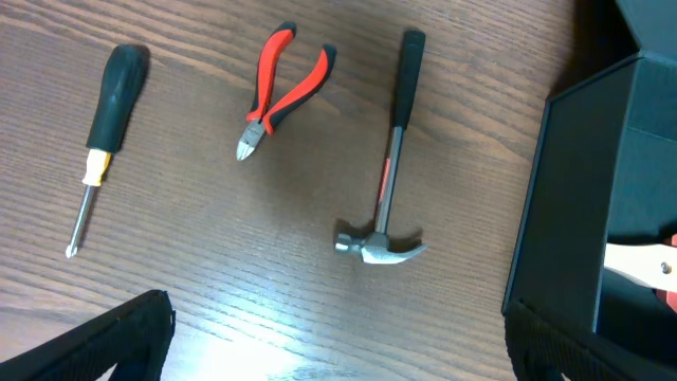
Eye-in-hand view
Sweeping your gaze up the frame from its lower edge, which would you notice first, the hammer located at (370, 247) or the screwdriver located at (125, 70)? the hammer
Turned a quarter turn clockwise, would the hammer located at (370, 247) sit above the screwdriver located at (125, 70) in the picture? no
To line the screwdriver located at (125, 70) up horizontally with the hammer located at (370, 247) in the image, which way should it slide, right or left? right
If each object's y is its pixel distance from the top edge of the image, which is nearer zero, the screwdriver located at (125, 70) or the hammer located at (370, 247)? the screwdriver
